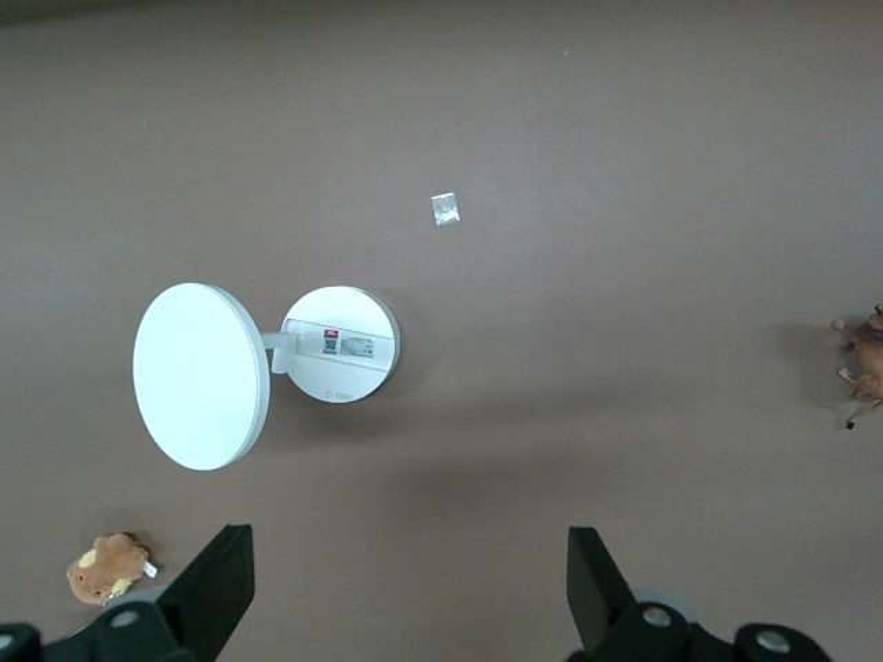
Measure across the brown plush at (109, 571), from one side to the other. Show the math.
Real size ≈ 5.7 cm
Edges: (89, 552), (127, 588)
Apparent size = √((127 - 89)² + (588 - 552)²) = 52 px
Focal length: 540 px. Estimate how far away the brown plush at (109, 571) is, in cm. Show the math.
Distance = focal length × real size / apparent size = 540 × 5.7 / 52 = 59.2 cm
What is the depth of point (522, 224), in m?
0.544
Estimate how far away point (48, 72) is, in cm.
56.2
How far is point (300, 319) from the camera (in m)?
0.538
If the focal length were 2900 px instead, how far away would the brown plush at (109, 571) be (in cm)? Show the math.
Distance = focal length × real size / apparent size = 2900 × 5.7 / 52 = 317.9 cm
